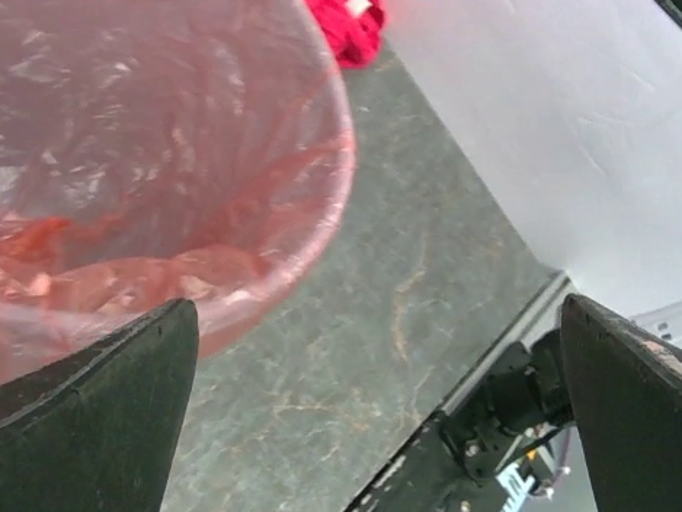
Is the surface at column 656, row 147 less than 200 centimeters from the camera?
yes

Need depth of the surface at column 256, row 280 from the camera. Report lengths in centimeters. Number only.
21.7

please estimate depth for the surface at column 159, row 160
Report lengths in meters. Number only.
0.372

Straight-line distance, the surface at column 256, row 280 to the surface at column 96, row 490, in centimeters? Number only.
12.2

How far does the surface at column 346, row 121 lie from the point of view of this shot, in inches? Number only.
11.5

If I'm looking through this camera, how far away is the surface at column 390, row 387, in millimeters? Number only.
607

